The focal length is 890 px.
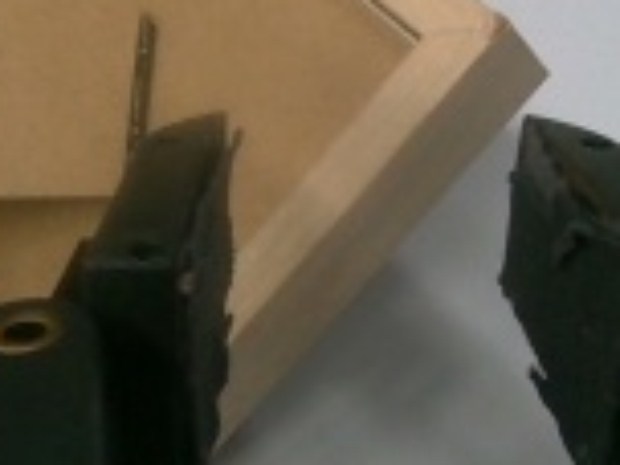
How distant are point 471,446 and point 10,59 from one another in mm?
111

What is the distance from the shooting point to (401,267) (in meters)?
0.194

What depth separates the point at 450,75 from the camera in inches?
4.78

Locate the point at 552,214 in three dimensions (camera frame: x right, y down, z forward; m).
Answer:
(0.024, -0.002, 0.091)

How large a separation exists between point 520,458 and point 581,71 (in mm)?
97

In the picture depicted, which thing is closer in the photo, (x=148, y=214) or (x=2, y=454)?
(x=2, y=454)

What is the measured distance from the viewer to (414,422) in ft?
0.582

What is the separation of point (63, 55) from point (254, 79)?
0.035 m

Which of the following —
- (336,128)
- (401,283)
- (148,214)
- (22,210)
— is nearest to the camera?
(148,214)

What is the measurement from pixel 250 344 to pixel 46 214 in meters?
0.050

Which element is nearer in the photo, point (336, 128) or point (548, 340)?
point (548, 340)

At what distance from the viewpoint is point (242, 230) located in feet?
0.462

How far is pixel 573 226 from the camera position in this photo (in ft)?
0.278

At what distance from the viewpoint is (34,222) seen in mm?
160

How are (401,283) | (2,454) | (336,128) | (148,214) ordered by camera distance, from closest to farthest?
(2,454) < (148,214) < (336,128) < (401,283)

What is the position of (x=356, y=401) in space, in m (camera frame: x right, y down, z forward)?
(0.009, 0.033, 0.180)

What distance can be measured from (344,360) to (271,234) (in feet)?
0.201

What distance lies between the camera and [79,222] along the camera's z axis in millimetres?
152

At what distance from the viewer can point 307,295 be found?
13.4cm

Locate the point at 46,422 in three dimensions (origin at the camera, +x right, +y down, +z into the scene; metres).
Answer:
(-0.018, 0.013, 0.061)

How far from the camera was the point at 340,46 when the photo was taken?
0.136m

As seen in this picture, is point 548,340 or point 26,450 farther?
point 548,340
